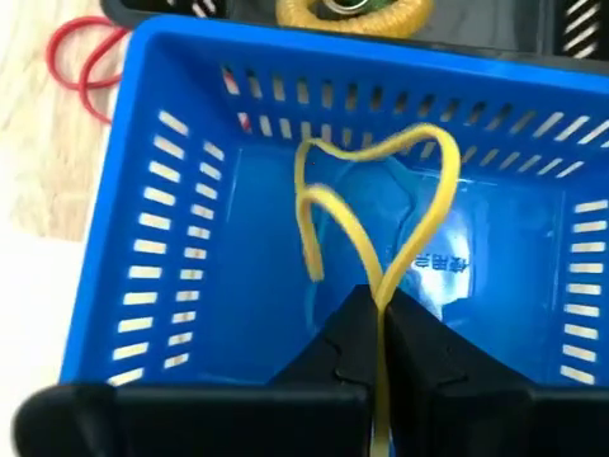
(1) Between point column 324, row 107 and the blue basket @ column 170, row 89, how far is it?
Solution: They're about 1.7 in apart.
(2) In three-dimensional space, how far apart are point column 518, row 145 and point column 319, row 163?
Solution: Estimated: 2.6 in.
(3) Give an estimate of the distance between point column 421, row 56 and point column 555, row 99.
Solution: They're about 1.4 in apart.
(4) Say the depth of point column 555, row 99.
Solution: Point column 555, row 99 sits about 3.9 in away.
(5) Work out how far point column 208, row 75 is from point column 85, row 375.
Solution: The distance is about 3.2 in.
(6) Point column 421, row 56 and point column 319, row 163: which is further from the camera?
Solution: That's point column 319, row 163.
(7) Say the depth of the blue basket @ column 170, row 89.
Solution: I'd estimate 4.4 in.
